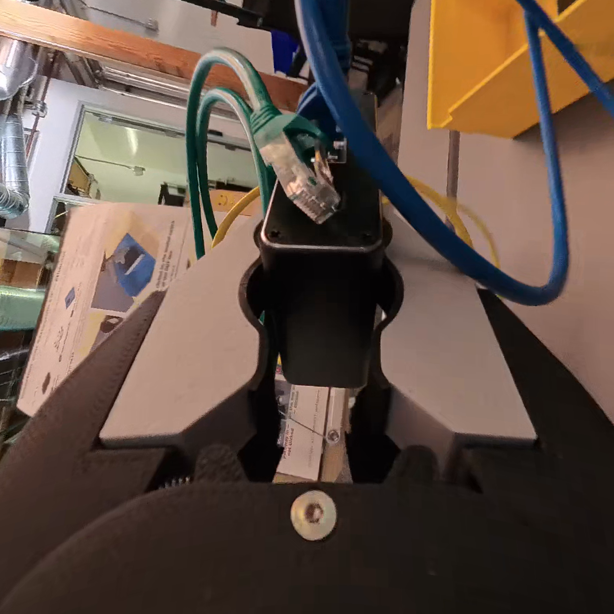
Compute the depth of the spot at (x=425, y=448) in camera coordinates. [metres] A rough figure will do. 0.06 m.
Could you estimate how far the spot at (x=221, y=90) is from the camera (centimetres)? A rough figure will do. 13 cm.
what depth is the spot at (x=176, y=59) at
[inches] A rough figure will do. 102 in.
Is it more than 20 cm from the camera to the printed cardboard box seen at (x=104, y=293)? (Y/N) Y.
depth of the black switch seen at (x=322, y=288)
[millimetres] 93 mm.
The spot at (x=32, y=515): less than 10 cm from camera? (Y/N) Y.
